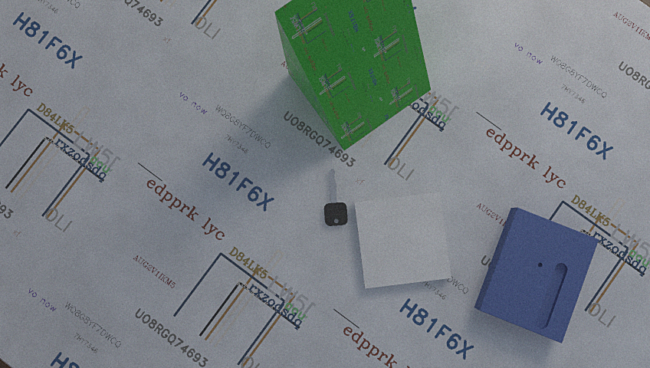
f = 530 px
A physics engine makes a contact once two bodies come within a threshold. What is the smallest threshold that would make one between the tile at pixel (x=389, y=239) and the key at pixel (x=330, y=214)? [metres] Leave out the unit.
0.007
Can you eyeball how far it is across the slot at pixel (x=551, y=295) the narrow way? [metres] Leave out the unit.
0.011
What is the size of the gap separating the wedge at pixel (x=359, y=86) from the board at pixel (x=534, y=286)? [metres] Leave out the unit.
0.134
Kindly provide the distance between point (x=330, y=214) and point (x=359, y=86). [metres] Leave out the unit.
0.121
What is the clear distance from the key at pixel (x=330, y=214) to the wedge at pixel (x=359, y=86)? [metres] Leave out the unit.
0.020
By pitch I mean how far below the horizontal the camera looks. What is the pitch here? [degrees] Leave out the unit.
86
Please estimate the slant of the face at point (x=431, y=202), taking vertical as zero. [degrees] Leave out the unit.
90
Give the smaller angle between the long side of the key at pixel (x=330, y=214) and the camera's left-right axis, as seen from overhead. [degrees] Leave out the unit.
86
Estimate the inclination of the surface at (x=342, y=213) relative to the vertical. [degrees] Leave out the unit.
90
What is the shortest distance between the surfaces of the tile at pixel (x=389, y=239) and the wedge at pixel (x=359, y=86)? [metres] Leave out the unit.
0.049
